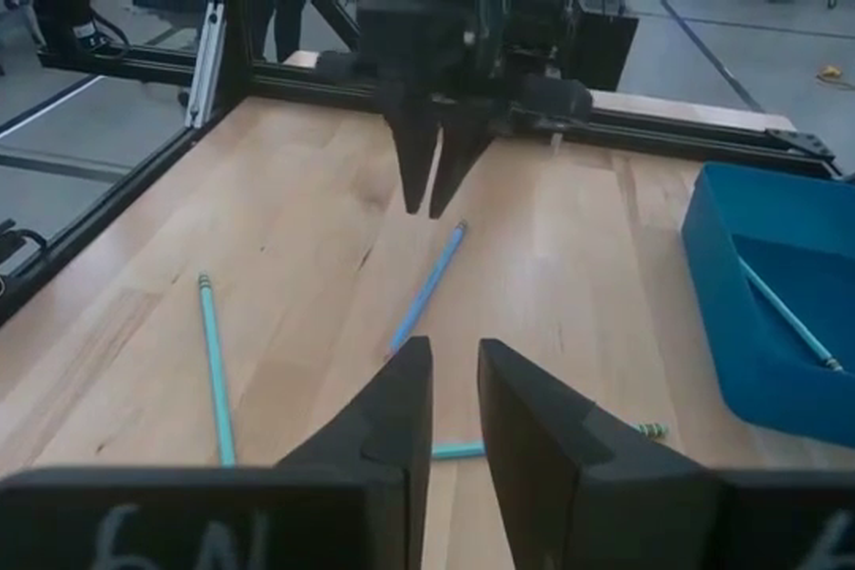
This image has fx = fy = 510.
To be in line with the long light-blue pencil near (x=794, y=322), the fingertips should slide 11.5 in to the right.
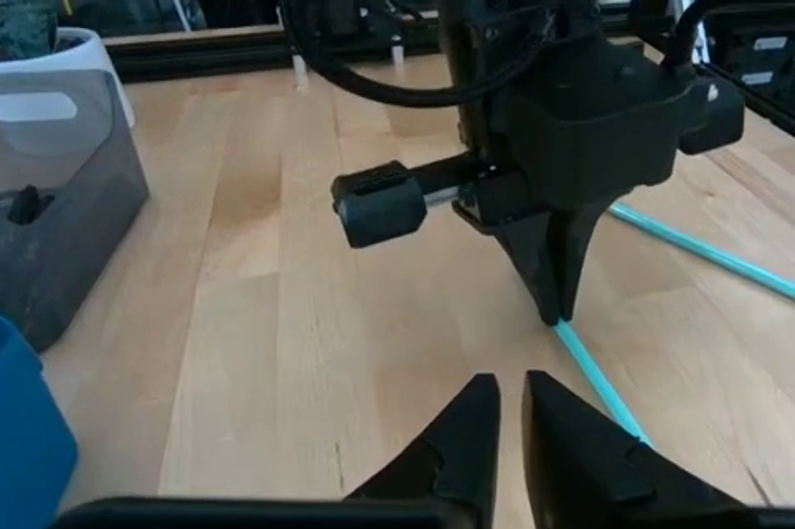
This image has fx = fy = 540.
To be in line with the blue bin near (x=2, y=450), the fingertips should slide 6.6 in to the left.
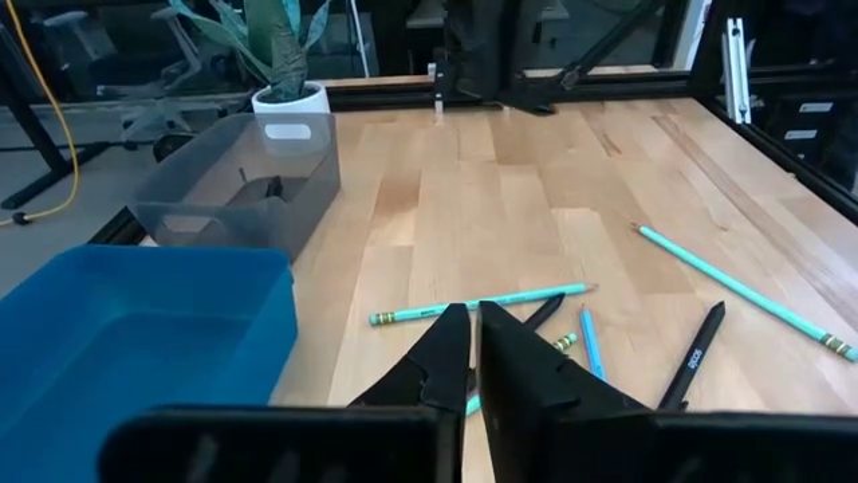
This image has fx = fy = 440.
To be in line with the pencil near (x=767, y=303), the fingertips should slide 9.7 in to the right.
